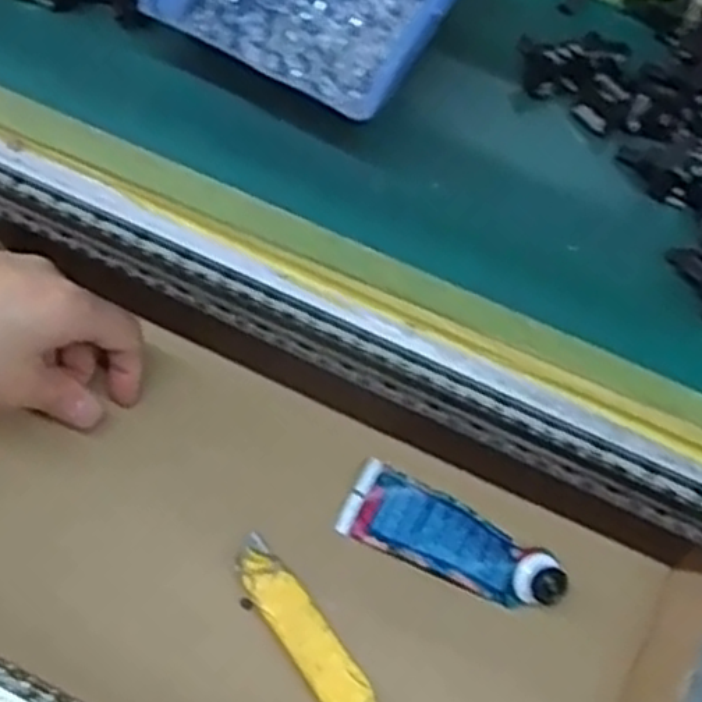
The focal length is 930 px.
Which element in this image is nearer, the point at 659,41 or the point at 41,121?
the point at 41,121

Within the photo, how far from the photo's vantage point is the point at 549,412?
1.146ft

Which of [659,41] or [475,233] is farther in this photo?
[659,41]

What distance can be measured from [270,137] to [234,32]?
0.167ft

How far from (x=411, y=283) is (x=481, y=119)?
8.3 centimetres

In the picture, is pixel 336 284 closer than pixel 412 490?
Yes

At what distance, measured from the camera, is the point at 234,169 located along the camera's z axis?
36.6cm

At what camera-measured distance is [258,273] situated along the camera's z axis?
35.7cm

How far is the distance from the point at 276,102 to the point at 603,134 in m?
0.129

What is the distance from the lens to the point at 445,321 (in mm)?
350

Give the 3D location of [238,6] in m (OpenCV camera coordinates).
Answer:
(-0.047, -0.141, 0.390)

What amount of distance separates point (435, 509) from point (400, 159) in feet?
0.519

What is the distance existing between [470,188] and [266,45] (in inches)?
3.93

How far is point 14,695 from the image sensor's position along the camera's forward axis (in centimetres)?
29.3

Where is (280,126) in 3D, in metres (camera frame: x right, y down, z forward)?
(-0.029, -0.088, 0.373)

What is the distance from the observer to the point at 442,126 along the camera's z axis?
38.2cm

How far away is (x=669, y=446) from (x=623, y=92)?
13.5cm

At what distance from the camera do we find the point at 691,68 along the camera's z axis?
38.7 centimetres

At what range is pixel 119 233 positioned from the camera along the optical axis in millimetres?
365

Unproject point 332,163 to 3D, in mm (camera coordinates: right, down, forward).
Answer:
(-9, -72, 371)

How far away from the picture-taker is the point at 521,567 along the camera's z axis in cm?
41.5
